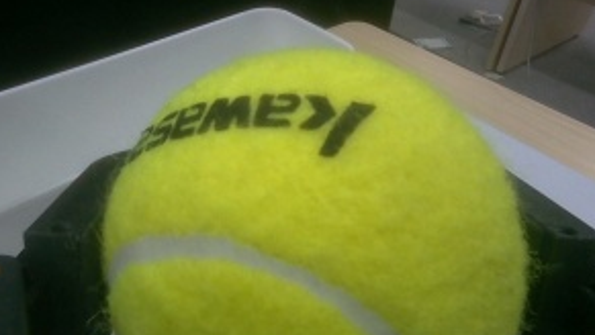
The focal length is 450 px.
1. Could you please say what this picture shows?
The picture shows a close-up of a yellow-green tennis ball between dark gripper parts, with white and wood-coloured surfaces behind it.
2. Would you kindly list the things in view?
Tennis ball, dark gripper parts, white tray-like surface, wood-coloured surface, grey floor
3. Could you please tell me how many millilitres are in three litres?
There are 3000 millilitres in three litres.
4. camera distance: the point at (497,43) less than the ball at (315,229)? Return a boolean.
false
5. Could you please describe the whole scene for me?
A fuzzy yellow-green tennis ball with a pale curved seam and upside-down black lettering fills much of the view, with dark gripper parts on either side of it. Behind it are a white tray-like surface and a light wood-coloured surface. Part of a grey floor can be seen in the upper right, and the upper left background is dark.
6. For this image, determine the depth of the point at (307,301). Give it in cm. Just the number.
4.5
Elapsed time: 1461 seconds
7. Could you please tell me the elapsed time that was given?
The elapsed time given is 1461 seconds.
